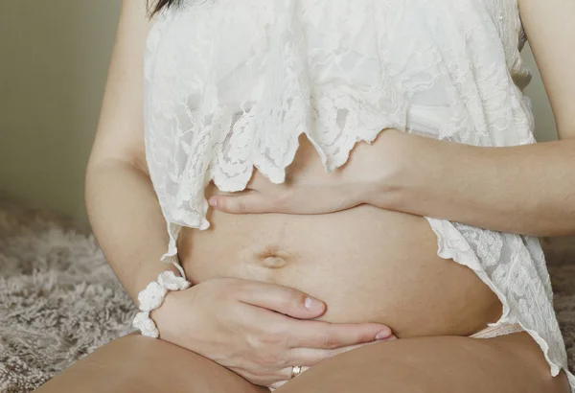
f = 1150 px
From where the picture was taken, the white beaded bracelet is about 825 mm away.
